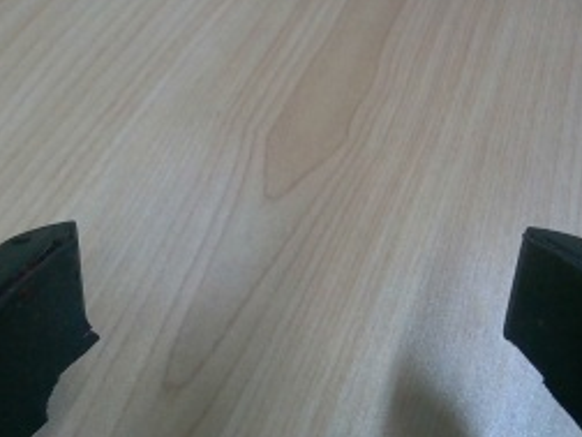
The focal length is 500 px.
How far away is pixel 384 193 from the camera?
0.145 meters

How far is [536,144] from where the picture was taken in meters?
0.158

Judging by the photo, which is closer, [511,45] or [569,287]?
[569,287]

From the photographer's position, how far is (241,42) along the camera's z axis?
0.181 metres

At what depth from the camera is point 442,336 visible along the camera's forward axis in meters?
0.121

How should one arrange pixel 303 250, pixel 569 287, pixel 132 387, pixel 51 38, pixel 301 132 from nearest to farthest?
pixel 569 287
pixel 132 387
pixel 303 250
pixel 301 132
pixel 51 38

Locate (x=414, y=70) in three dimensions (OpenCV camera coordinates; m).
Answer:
(0.041, -0.050, 0.176)

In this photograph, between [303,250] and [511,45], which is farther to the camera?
[511,45]

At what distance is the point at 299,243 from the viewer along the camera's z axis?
0.134 metres

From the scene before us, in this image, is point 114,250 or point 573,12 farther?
point 573,12

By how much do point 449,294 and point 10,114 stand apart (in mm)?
144

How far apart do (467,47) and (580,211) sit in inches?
2.86

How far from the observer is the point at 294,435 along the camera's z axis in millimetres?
106

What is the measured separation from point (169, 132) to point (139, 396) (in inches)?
3.19

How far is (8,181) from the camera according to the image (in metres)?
0.142

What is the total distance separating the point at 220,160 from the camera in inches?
5.86

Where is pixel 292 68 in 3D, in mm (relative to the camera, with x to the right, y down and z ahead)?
(0, -51, 174)

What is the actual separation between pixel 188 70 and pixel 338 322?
0.103m

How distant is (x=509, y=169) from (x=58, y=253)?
0.126m

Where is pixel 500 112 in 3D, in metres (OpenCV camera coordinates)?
(0.066, -0.034, 0.166)

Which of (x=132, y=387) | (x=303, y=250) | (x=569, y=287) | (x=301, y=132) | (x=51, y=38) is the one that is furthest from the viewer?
(x=51, y=38)

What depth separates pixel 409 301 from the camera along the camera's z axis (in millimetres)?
126

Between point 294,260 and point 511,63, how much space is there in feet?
0.360
